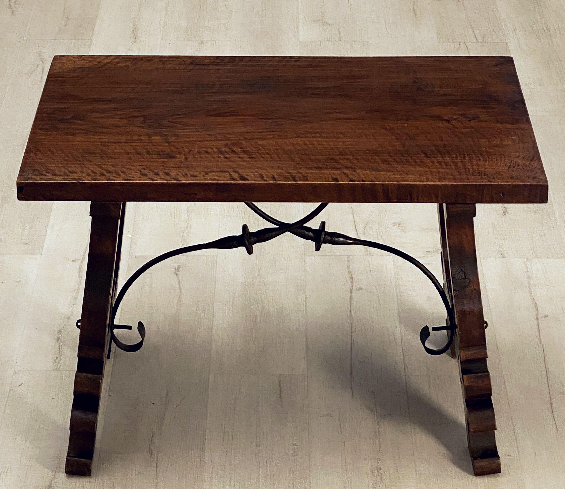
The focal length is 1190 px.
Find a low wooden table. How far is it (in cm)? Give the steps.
Pixel: (286, 162)
Opposite edges: (21, 166), (543, 174)
Span in the image = √((543 − 21)² + (174 − 166)²) = 522 px
Real span ≈ 88.2 cm
Distance = focal length × real span / span in the image = 1190 × 88.2 / 522 = 201.1 cm
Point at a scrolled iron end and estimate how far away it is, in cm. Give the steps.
Pixel: (134, 345)
Opposite edges: (116, 346), (144, 333)
Span in the image = √((144 − 116)² + (346 − 333)²) = 31 px
Real span ≈ 6.0 cm
Distance = focal length × real span / span in the image = 1190 × 6.0 / 31 = 230.3 cm
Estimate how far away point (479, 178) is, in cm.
190.6
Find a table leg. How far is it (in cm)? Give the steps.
Pixel: (94, 333)
Opposite edges: (76, 473), (110, 204)
Span in the image = √((110 − 76)² + (473 − 204)²) = 271 px
Real span ≈ 48.5 cm
Distance = focal length × real span / span in the image = 1190 × 48.5 / 271 = 213.0 cm
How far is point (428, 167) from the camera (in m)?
1.920
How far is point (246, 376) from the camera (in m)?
2.356
